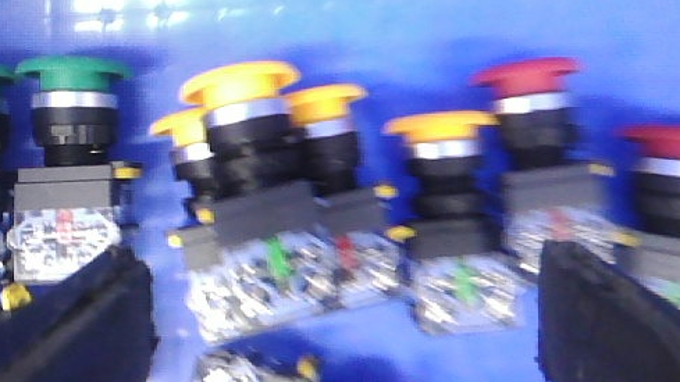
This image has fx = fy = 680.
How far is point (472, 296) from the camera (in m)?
0.228
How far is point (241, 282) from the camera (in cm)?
20.0
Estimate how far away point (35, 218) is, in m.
0.227
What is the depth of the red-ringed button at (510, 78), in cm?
23.3
